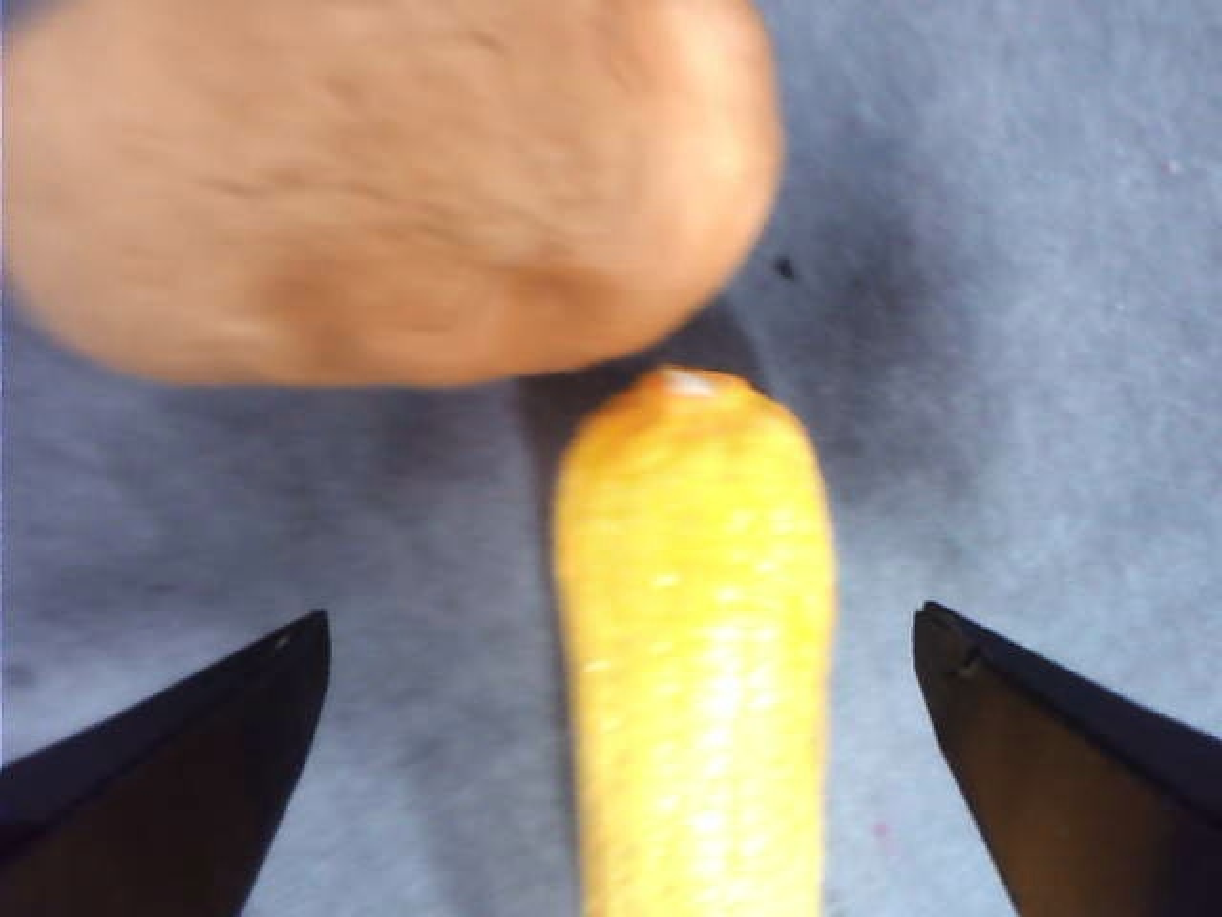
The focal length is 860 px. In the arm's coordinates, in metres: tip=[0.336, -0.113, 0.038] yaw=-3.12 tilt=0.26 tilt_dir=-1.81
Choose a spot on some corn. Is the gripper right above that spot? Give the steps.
Corn: at (697, 652)
Going straight down, the gripper lands at: (625, 635)
Offset right in the image ≈ 0.009 m
Offset up in the image ≈ 0.001 m
Image right, in the arm's axes = (cos(yaw), sin(yaw)) = (cos(-3.12), sin(-3.12)) = (-1.000, -0.022)
Image up, in the arm's axes = (-sin(yaw), cos(yaw)) = (0.022, -1.000)
Move = offset right × image right + offset up × image up = 0.009 × (-1.000, -0.022) + 0.001 × (0.022, -1.000) = (-0.009, -0.001) m
New position = tip + move = (0.336, -0.113) + (-0.009, -0.001) = (0.327, -0.114) m
Distance to move = √((-0.009)² + (-0.001)²) = 0.009 m
Lined up (within 0.02 m)? 0.009 < 0.02, so yes
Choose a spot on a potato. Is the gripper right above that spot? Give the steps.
Potato: at (384, 182)
Going straight down, the gripper lands at: (625, 635)
Offset right in the image ≈ -0.027 m
Offset up in the image ≈ 0.060 m
Image right, in the arm's axes = (cos(yaw), sin(yaw)) = (cos(-3.12), sin(-3.12)) = (-1.000, -0.022)
Image up, in the arm's axes = (-sin(yaw), cos(yaw)) = (0.022, -1.000)
Move = offset right × image right + offset up × image up = -0.027 × (-1.000, -0.022) + 0.060 × (0.022, -1.000) = (0.028, -0.059) m
New position = tip + move = (0.336, -0.113) + (0.028, -0.059) = (0.364, -0.172) m
Distance to move = √(0.028² + (-0.059)²) = 0.065 m
Lined up (within 0.02 m)? 0.065 ≥ 0.02, so no
